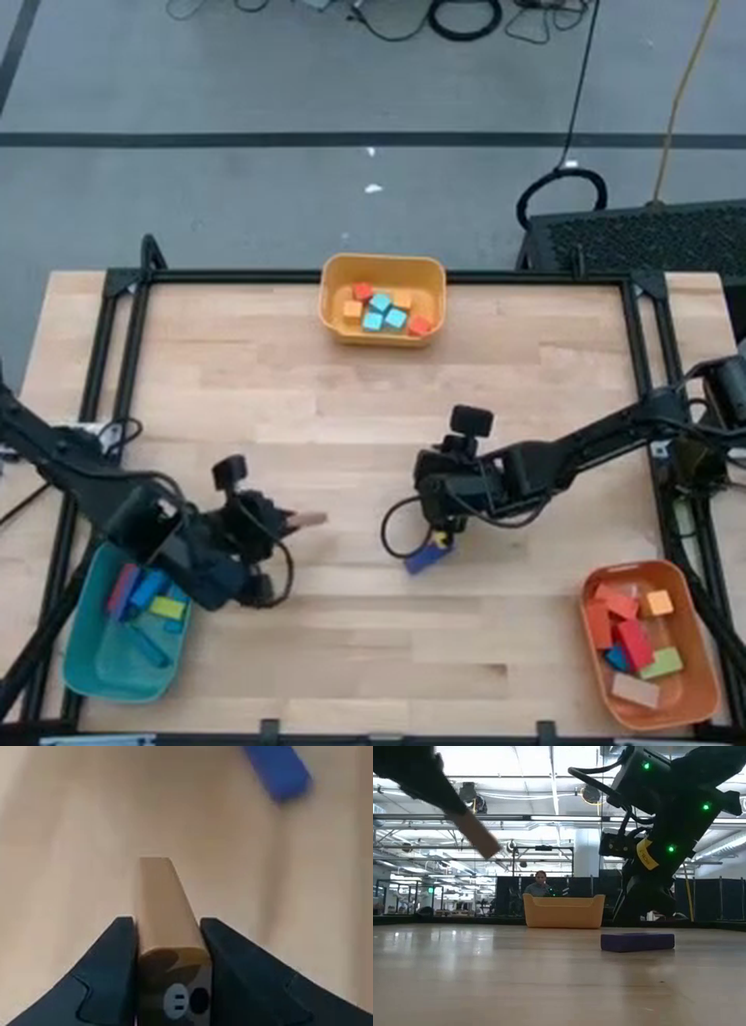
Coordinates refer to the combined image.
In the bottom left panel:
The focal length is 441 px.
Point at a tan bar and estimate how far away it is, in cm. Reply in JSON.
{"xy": [162, 912], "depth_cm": 10.5}
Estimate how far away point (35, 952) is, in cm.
26.2
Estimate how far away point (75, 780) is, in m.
0.321
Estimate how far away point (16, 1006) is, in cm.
24.9
